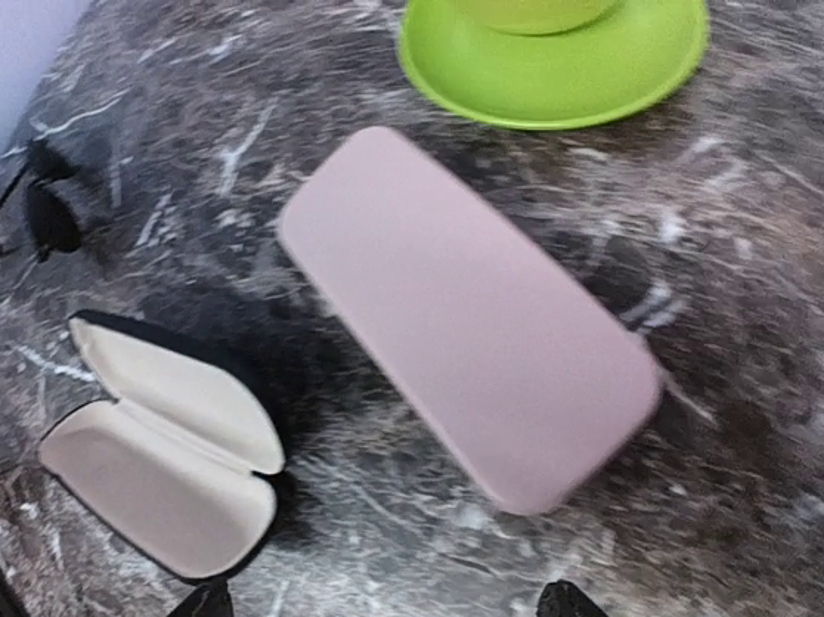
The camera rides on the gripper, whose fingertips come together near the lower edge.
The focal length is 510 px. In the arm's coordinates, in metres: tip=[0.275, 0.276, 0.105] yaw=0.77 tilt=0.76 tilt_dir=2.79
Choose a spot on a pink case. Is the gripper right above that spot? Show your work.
Pink case: at (471, 318)
Going straight down, the gripper lands at: (483, 544)
Error right in the picture ~ 0.004 m
Error up in the picture ~ 0.079 m
Picture right, in the arm's axes = (cos(yaw), sin(yaw)) = (cos(0.77), sin(0.77)) = (0.718, 0.696)
Picture up, in the arm's axes = (-sin(yaw), cos(yaw)) = (-0.696, 0.718)
Move = error right * picture right + error up * picture up = 0.004 * (0.718, 0.696) + 0.079 * (-0.696, 0.718) = (-0.052, 0.060) m
New position = tip + move = (0.275, 0.276) + (-0.052, 0.060) = (0.223, 0.336) m
Distance to move = sqrt((-0.052)**2 + 0.060**2) = 0.079 m
Lined up (within 0.02 m)? 0.079 >= 0.02, so no
